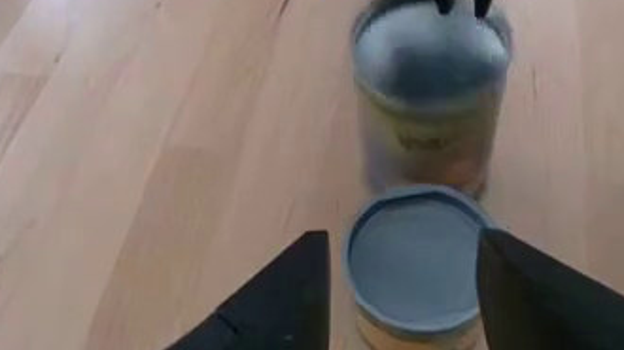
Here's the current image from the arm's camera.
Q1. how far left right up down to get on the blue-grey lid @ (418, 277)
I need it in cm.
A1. Needs 1.5 cm to the right and 7.4 cm down to point at the blue-grey lid @ (418, 277).

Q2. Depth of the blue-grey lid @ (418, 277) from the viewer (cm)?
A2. Roughly 24.5 cm from the viewpoint.

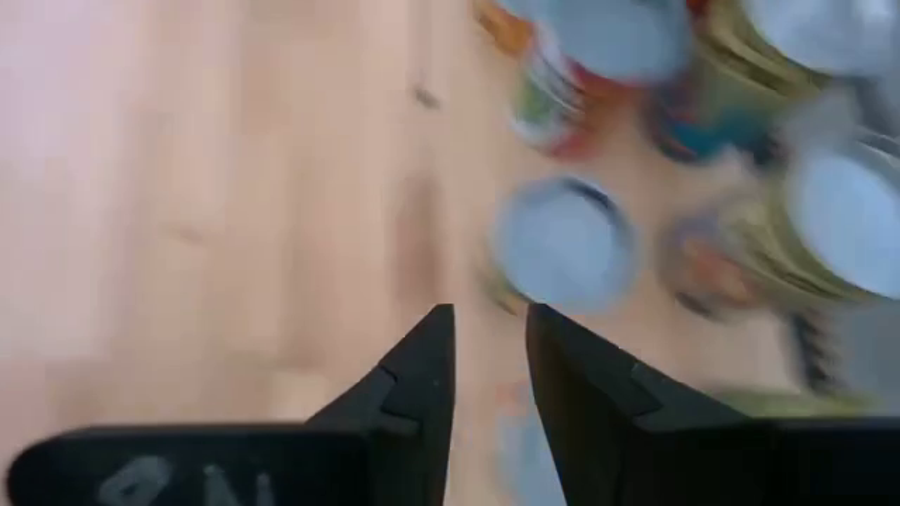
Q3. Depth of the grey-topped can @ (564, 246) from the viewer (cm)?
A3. Roughly 21.1 cm from the viewpoint.

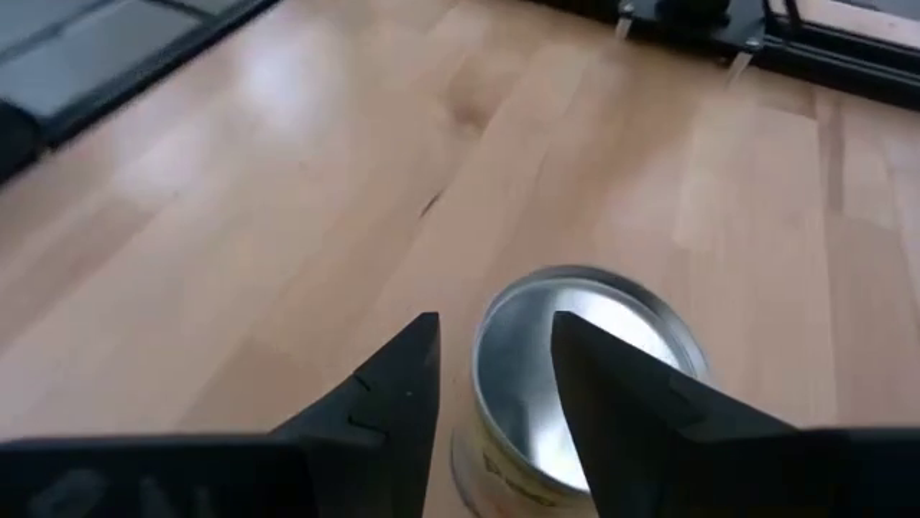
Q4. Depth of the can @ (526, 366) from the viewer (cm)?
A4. Roughly 13.3 cm from the viewpoint.

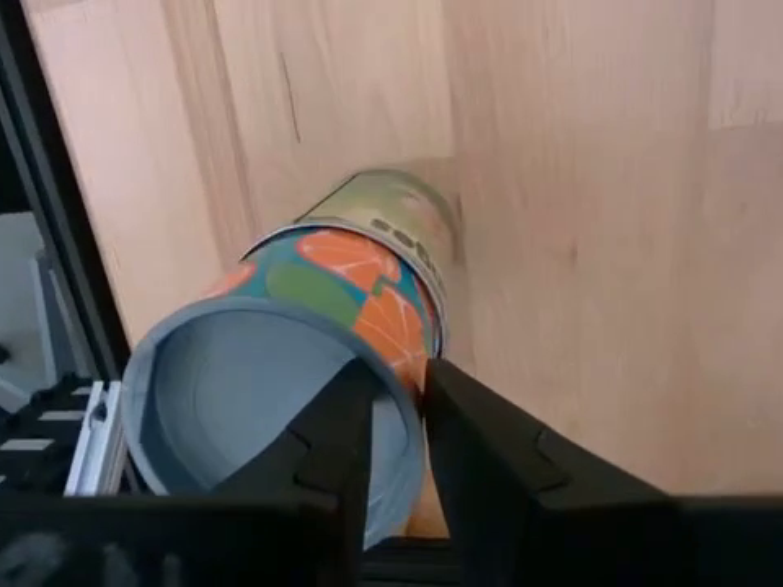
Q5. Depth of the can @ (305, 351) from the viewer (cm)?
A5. Roughly 10.3 cm from the viewpoint.

